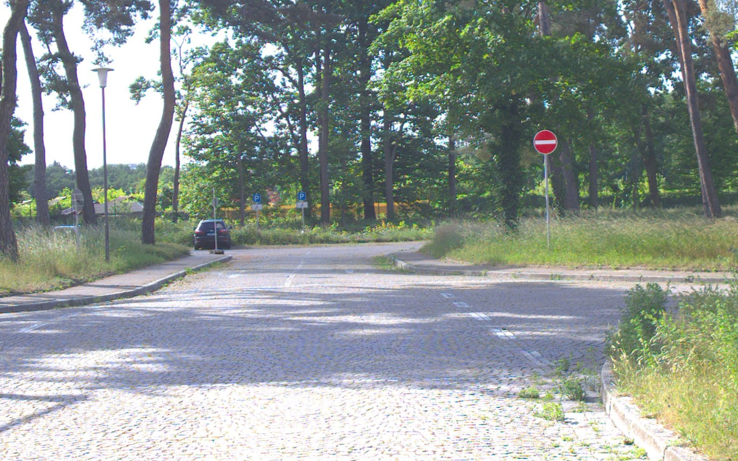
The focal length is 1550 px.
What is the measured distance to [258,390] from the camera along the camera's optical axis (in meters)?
13.2

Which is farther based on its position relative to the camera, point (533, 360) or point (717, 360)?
point (533, 360)

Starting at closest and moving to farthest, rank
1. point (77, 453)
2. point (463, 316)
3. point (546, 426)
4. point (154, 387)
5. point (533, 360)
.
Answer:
1. point (77, 453)
2. point (546, 426)
3. point (154, 387)
4. point (533, 360)
5. point (463, 316)

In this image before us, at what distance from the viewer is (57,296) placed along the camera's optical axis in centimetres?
2997

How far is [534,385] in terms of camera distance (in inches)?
526

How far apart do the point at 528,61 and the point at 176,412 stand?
29.5m

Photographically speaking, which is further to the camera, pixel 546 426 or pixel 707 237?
pixel 707 237

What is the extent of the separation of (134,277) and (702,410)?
2913 centimetres

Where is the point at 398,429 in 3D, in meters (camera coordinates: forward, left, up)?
(10.88, -0.20, -1.39)

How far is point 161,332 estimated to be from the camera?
19.8 metres

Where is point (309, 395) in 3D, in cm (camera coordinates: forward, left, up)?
(1273, 49, -135)

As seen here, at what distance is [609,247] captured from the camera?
120ft

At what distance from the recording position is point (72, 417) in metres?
11.9

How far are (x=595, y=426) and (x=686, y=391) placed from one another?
1.07 metres

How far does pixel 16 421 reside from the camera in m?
11.8

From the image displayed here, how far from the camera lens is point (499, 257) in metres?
40.7

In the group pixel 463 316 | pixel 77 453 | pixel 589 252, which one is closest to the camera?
pixel 77 453

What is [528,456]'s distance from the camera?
9.65m

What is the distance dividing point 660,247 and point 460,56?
945cm

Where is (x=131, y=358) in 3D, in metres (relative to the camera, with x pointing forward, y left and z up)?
(16.60, 2.55, -1.36)

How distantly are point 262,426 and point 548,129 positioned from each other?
27961 mm

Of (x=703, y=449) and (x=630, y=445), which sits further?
(x=630, y=445)

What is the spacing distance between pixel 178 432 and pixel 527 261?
2876cm
